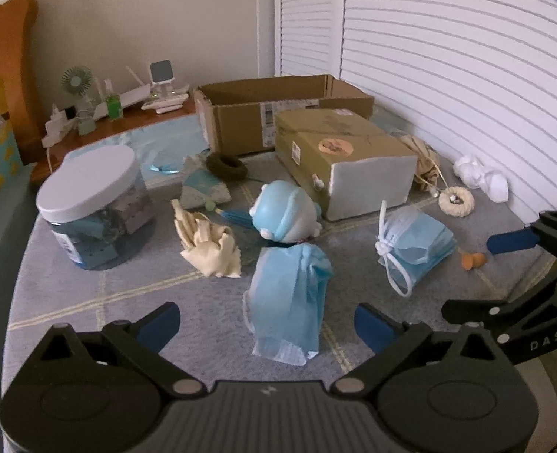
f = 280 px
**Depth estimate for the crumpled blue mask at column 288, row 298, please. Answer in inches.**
5.6

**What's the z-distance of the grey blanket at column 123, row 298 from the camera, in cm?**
17.8

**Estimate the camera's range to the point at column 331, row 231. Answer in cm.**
23.0

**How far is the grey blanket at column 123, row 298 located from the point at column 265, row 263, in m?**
0.111

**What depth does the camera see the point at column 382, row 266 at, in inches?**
8.0

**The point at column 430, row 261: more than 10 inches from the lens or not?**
No

